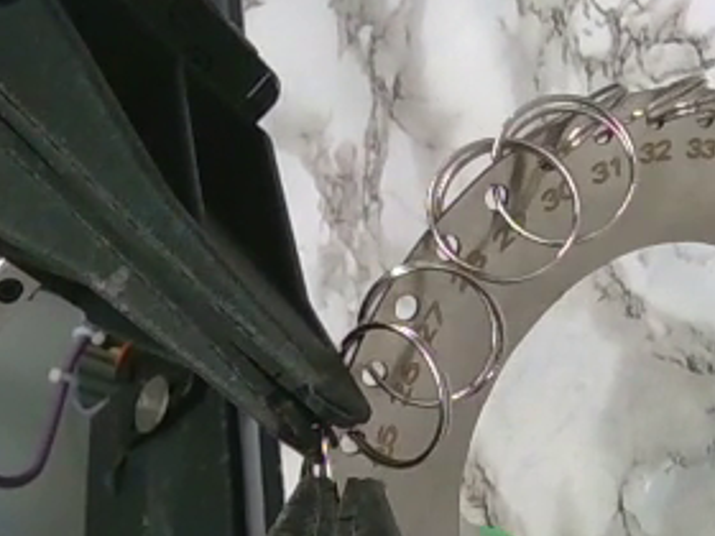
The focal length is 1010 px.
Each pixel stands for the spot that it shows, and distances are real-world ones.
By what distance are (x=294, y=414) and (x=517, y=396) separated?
190 millimetres

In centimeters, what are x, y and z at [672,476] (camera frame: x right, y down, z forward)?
(8.6, 5.6, 26.6)

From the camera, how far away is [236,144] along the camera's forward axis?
19.6cm

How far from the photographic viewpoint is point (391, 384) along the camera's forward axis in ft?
0.58

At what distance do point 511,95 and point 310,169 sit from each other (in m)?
0.13

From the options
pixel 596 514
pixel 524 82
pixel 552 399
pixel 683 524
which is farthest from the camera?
pixel 524 82

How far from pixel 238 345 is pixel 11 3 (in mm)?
57

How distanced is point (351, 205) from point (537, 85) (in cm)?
10.6

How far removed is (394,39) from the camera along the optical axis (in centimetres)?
46.9

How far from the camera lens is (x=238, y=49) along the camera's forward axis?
0.651ft

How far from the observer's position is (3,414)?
691 millimetres

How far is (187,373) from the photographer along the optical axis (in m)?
0.49

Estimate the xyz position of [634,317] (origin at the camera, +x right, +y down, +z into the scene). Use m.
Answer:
(0.083, 0.015, 0.298)

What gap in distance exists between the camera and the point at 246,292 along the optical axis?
0.14 m

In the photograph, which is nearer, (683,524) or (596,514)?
(683,524)

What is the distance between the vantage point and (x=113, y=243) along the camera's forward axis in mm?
146
